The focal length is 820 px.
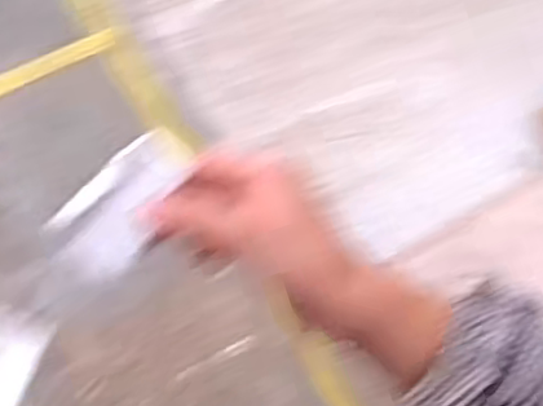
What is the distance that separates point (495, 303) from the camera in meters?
0.381

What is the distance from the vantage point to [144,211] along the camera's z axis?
0.423 metres

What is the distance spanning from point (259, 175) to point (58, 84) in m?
1.295

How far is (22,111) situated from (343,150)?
1072 mm

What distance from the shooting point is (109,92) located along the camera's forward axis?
1.676 meters

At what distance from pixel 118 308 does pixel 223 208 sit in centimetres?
112.4

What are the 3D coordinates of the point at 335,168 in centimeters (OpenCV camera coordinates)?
(5.5, -2.9, 69.6)

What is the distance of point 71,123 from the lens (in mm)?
1653

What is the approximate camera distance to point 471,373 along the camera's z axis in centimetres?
37.1

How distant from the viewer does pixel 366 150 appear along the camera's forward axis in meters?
0.695

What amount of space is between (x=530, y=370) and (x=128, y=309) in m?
1.201

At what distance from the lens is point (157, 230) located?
425mm

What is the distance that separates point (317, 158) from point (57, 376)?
0.896 metres

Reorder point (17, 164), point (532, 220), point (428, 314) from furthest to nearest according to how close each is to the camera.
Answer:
point (17, 164) → point (532, 220) → point (428, 314)

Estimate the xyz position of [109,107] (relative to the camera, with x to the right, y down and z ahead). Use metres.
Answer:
(-0.330, -0.193, 1.679)

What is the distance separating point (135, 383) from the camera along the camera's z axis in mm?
1443

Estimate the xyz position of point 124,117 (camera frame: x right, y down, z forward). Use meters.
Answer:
(-0.301, -0.176, 1.690)

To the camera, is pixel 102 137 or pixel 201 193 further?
pixel 102 137

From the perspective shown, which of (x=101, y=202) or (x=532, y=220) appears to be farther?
(x=532, y=220)

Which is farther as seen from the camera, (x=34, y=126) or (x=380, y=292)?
(x=34, y=126)

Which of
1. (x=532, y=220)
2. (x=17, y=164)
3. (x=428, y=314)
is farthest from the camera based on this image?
(x=17, y=164)

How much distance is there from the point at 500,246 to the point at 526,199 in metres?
0.043

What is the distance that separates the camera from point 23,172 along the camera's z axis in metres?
1.629
